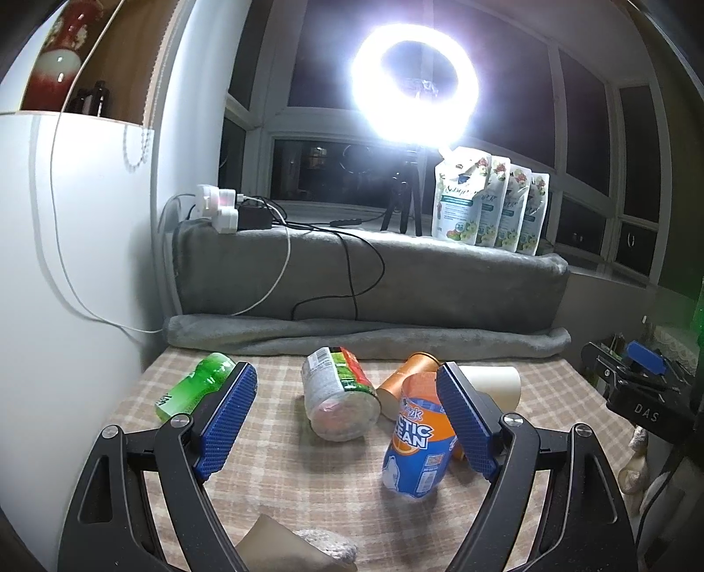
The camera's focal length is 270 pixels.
I'm trying to tell which is farther from the camera, the point at (515, 199) or the point at (167, 281). The point at (515, 199) is farther.
Give the depth of the point at (383, 177) relative to the camera. Report lengths in meters. Roughly 1.135 m from the viewpoint.
For this image, determine the depth of the point at (410, 180). Report lengths in meters. It's roughly 0.483 m from the lens.
How far off is the point at (573, 362) from whoever took this picture? Report lengths in meters. 0.581 m from the camera.
depth of the point at (347, 341)
Report lengths in meters. I'd estimate 0.442 m.
how far away is the point at (211, 313) from the camera in this shot
Report lengths in meters. Depth: 0.462 m.
